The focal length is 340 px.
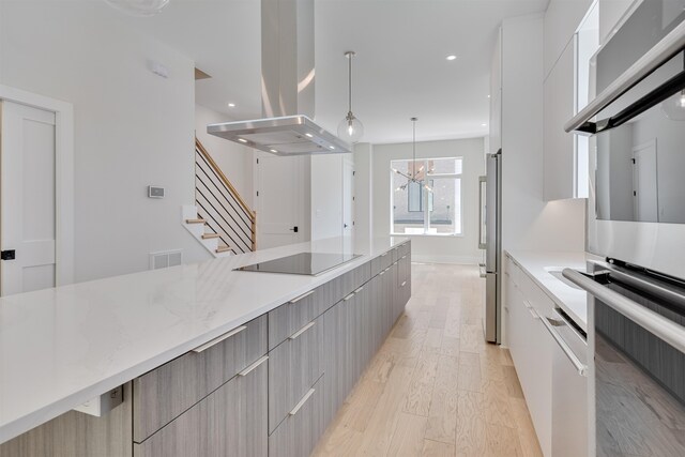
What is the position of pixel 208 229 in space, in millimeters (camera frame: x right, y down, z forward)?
(-2072, 17, 5320)

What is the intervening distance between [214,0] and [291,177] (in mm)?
3682

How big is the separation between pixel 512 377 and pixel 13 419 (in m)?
2.77

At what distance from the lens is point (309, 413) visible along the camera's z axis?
1.58m

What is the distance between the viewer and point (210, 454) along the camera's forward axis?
973 millimetres

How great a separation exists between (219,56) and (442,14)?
236 centimetres

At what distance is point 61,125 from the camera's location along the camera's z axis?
268cm

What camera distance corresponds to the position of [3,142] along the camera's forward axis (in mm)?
2375

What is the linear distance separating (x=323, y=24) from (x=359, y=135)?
1.12m

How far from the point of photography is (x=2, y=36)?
7.63 feet

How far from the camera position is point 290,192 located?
21.0 feet

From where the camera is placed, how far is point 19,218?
2475mm

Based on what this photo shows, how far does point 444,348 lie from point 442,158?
5889 mm

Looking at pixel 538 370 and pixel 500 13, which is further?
pixel 500 13

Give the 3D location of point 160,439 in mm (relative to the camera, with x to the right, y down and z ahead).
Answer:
(-435, 503, 823)

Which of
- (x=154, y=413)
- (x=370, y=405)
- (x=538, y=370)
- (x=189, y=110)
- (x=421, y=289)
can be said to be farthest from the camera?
(x=421, y=289)

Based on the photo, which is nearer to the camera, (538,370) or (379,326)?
(538,370)

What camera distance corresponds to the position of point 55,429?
2.70 ft

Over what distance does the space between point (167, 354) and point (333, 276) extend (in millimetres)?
1043

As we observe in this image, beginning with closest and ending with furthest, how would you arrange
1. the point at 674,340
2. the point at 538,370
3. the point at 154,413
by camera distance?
the point at 674,340 → the point at 154,413 → the point at 538,370

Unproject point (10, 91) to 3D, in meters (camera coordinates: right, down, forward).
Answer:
(-2.27, -0.94, 2.36)

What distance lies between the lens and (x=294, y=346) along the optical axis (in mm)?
1439

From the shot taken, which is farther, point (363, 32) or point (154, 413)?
point (363, 32)
